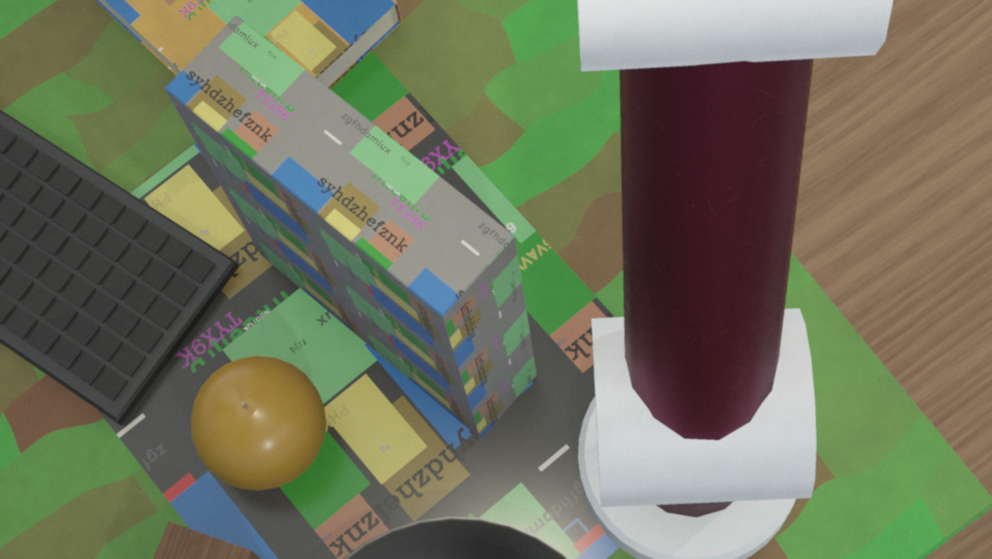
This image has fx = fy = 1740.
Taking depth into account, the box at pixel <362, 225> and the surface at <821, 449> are 375 mm apart.
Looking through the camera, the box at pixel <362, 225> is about 884 mm away.
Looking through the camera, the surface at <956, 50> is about 2095 mm away.
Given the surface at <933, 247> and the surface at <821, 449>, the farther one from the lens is the surface at <933, 247>.
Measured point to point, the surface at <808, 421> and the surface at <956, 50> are 1292 mm apart.
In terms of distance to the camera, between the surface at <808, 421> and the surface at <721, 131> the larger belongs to the surface at <808, 421>.
